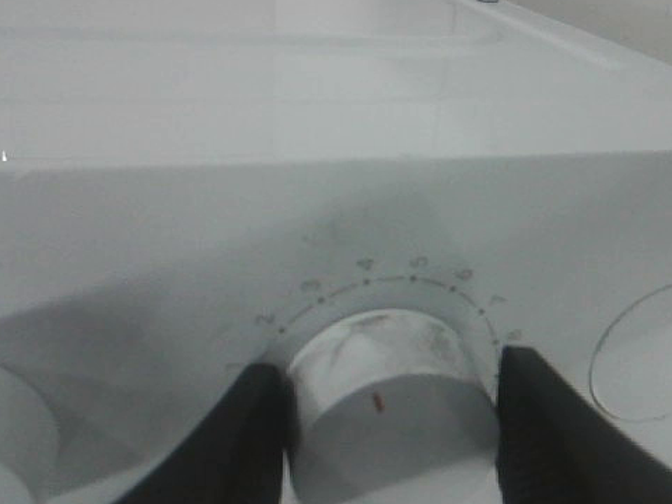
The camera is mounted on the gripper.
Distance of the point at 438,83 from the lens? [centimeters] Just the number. 14.8
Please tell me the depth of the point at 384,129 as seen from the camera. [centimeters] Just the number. 12.0
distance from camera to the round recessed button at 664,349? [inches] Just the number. 5.5
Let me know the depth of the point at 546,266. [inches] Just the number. 4.9
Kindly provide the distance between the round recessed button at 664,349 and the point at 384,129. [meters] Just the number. 0.074
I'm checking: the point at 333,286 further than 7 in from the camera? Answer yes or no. No
